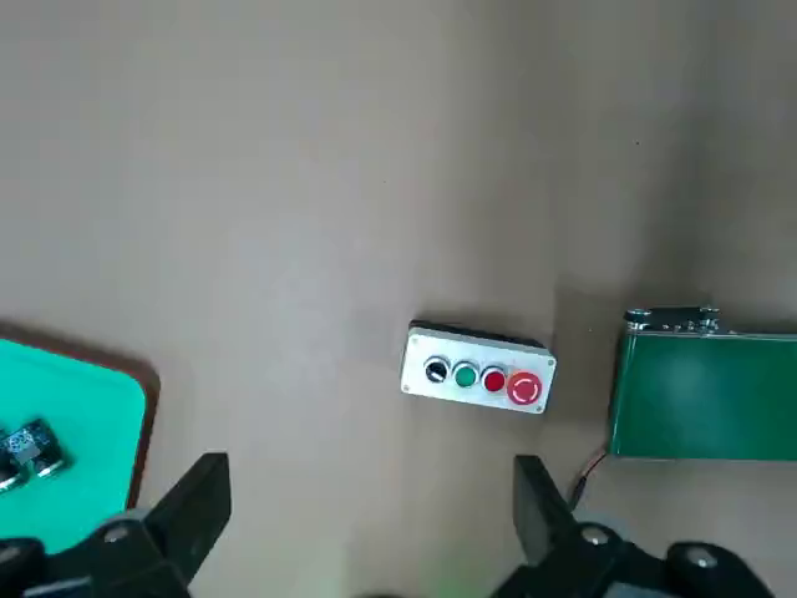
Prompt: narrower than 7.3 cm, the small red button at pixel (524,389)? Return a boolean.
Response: true

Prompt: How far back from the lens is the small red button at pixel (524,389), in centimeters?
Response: roughly 54.3 cm

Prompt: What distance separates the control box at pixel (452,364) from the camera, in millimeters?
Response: roughly 552 mm

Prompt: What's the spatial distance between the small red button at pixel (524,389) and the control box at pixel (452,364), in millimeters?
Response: roughly 85 mm

